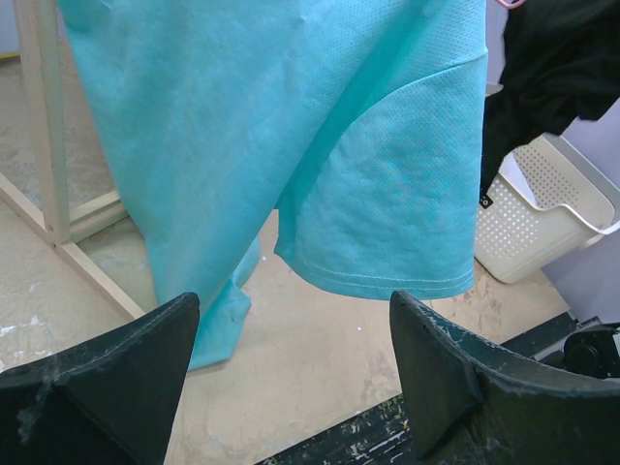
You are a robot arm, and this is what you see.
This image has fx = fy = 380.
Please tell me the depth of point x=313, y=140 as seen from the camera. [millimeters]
225 mm.
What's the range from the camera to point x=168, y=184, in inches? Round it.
14 in.
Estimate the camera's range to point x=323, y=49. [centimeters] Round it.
18 cm.
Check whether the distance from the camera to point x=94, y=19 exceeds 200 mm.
Yes.
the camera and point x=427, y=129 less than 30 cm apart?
Yes.
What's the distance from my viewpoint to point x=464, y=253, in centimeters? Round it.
22 cm.
